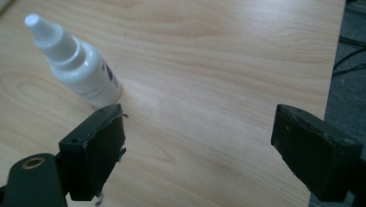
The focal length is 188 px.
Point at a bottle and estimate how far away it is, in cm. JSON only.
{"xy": [77, 65], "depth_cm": 10.8}
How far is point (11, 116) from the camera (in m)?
0.155
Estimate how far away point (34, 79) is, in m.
0.167
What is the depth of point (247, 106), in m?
0.155
